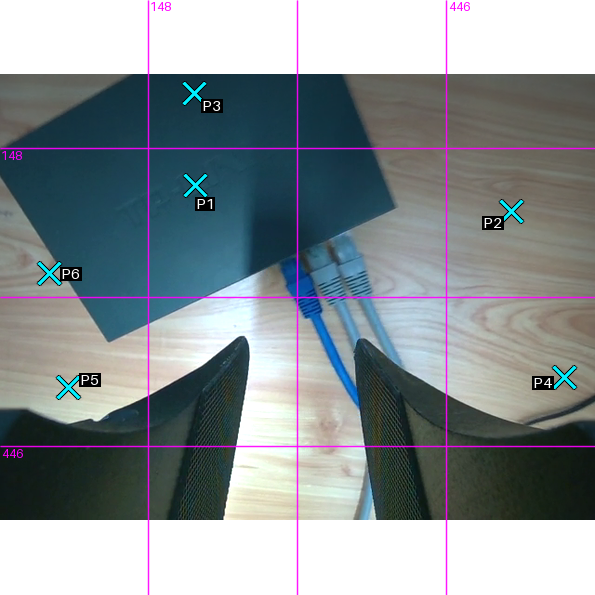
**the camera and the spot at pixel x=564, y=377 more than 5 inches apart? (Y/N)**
Y

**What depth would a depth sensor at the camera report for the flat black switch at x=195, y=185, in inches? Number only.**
6.4

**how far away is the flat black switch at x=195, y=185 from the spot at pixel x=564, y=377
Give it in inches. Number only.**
9.1

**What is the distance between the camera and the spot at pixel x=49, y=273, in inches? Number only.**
7.9

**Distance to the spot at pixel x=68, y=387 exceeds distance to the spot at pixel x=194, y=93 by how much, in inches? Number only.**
2.6

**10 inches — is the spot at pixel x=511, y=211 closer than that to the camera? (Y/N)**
Y

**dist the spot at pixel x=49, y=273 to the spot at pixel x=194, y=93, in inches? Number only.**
5.1

